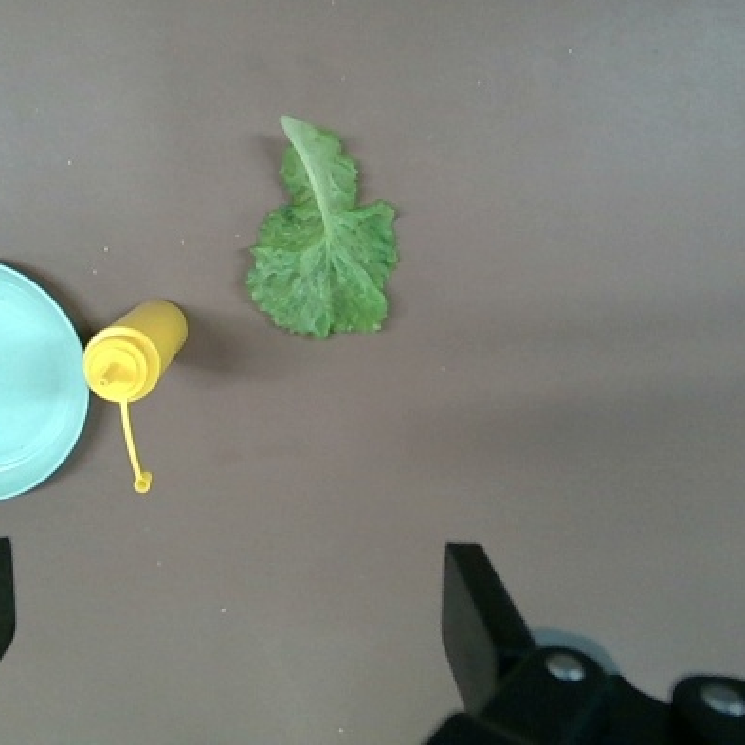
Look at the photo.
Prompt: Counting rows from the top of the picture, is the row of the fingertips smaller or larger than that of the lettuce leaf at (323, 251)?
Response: larger

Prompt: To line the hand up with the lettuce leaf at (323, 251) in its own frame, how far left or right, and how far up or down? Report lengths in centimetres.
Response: right 4.5 cm; up 4.5 cm

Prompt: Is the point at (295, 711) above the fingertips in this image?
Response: no

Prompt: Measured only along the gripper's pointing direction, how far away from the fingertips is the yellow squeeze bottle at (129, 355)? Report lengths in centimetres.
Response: ~26.9 cm

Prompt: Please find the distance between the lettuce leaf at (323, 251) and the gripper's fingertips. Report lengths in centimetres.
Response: ~40.8 cm

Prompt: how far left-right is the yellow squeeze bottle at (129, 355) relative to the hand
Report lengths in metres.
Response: left 0.077 m

